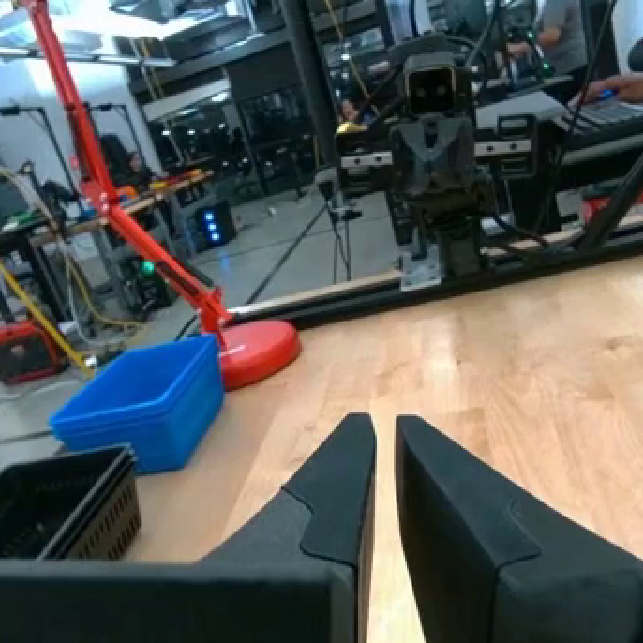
Move the jaws to point at the black basket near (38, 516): how far each way? (in cm) Leave out the unit. Use signs: + is right and up.
-23.1, -22.8
In gripper-forward terms, how far away is the black basket from the tips? (in cm) Leave out the unit.
29.4
